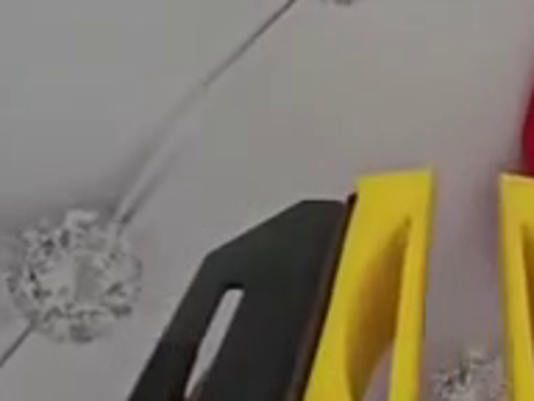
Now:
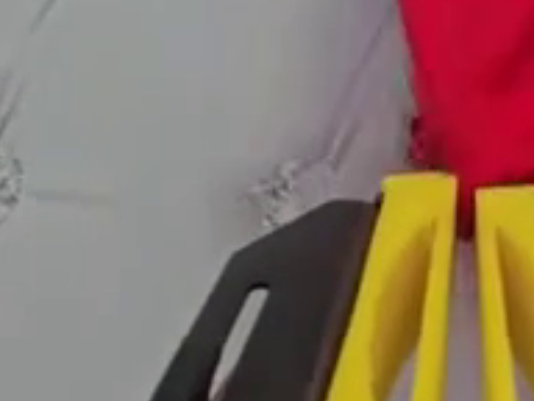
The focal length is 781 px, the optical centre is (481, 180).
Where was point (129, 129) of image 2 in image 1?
hidden
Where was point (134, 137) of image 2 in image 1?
hidden
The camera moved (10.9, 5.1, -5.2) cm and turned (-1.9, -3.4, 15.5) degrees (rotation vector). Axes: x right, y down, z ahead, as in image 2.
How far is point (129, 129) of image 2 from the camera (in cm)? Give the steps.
Match in image 1: hidden, so can't triangulate
Depth by eye ≈ 30.6 cm
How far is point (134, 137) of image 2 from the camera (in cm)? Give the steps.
Match in image 1: hidden, so can't triangulate
Depth by eye ≈ 30.6 cm
